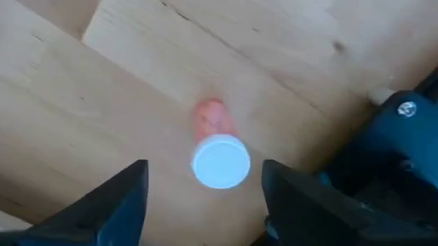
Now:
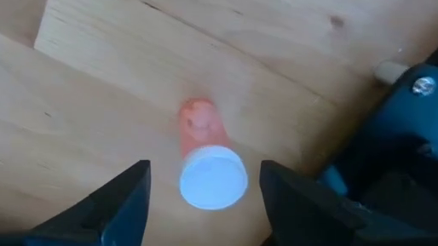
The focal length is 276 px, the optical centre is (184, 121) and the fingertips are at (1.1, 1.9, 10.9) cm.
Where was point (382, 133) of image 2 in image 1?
[368, 147]
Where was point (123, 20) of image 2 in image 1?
[160, 26]
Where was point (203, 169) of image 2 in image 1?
[213, 154]
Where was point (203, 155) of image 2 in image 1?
[214, 141]
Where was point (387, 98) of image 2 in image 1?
[374, 117]
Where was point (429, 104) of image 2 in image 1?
[411, 125]
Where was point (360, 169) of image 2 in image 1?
[348, 178]
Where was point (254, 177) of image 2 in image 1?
[256, 171]
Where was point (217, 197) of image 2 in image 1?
[224, 175]
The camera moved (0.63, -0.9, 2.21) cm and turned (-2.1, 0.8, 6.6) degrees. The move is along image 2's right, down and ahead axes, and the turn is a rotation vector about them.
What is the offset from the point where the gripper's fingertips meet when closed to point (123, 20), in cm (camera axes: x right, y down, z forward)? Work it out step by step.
Same point in image 1: (160, 26)
Lens distortion: small
With the camera's turn undone = (160, 26) rotated by (2.1, -0.8, -6.6) degrees = (144, 18)
Parallax in x = 144 - 123 = 21 px
Pixels from centre = 144 - 184 = -40 px
Depth = (focal length * move right - pixels from centre * move ahead) / parallax = (276 * 0.63 - (-40) * 2.21) / 21 = (173.88 - (-88.4)) / 21 = 262.28 / 21 = 12.5 cm
Right of the camera = (x - centre x) * depth / focal length = (123 - 184) * 12.5 / 276 = -2.8 cm
Down from the camera = (y - centre y) * depth / focal length = (20 - 121) * 12.5 / 276 = -4.6 cm
Offset = (right, down, depth) - fingertips = (-2.8, -4.6, 12.5) - (1.1, 1.9, 10.9) = (-3.9, -6.5, 1.6) cm
Between the fingers? no
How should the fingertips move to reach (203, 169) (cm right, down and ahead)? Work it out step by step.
Same point in image 1: (213, 154)
Lens distortion: small
With the camera's turn undone = (213, 154) rotated by (2.1, -0.8, -6.6) degrees = (212, 140)
Parallax in y = 140 - 169 = -29 px
Pixels from centre = 140 - 121 = 19 px
Depth = (focal length * move down - pixels from centre * move ahead) / parallax = (276 * (-0.9) - 19 * 2.21) / (-29) = (-248.4 - 41.99) / (-29) = -290.39 / (-29) = 10.0 cm
Right of the camera = (x - centre x) * depth / focal length = (203 - 184) * 10.0 / 276 = 0.7 cm
Down from the camera = (y - centre y) * depth / focal length = (169 - 121) * 10.0 / 276 = 1.7 cm
Offset = (right, down, depth) - fingertips = (0.7, 1.7, 10.0) - (1.1, 1.9, 10.9) = (-0.4, -0.2, -0.9) cm
Between the fingers? yes
